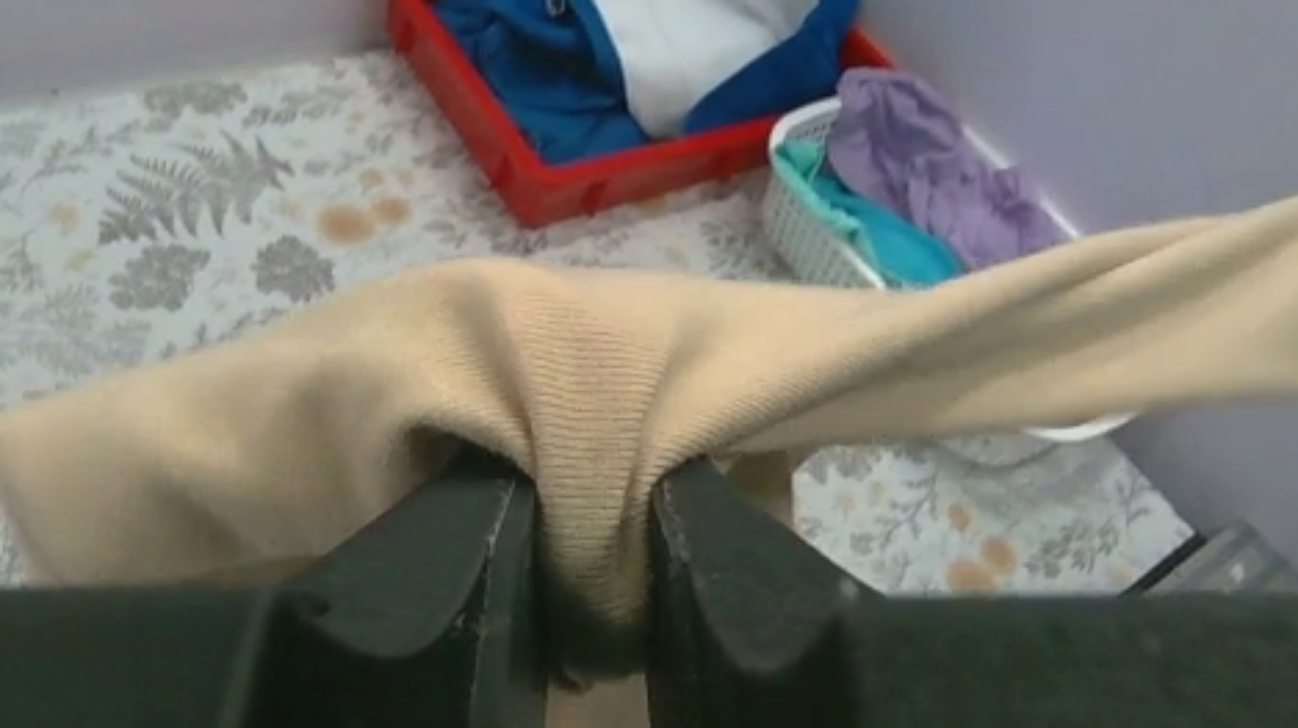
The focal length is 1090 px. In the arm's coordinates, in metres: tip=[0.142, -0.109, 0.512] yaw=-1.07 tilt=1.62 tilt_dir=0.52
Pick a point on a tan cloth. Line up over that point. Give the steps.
Tan cloth: pixel (267, 444)
Going straight down, the gripper lands at: (588, 398)
Error right in the picture ~ -0.041 m
Error up in the picture ~ -0.010 m
Picture right, in the arm's axes = (cos(yaw), sin(yaw)) = (cos(-1.07), sin(-1.07)) = (0.480, -0.877)
Picture up, in the arm's axes = (-sin(yaw), cos(yaw)) = (0.877, 0.480)
Move = error right * picture right + error up * picture up = -0.041 * (0.480, -0.877) + (-0.010) * (0.877, 0.480) = (-0.028, 0.031) m
Target = tip + move = (0.142, -0.109) + (-0.028, 0.031) = (0.114, -0.078) m
Length of the move = sqrt((-0.028)**2 + 0.031**2) = 0.042 m
Already lined up (within 0.02 m)? 0.042 >= 0.02, so no
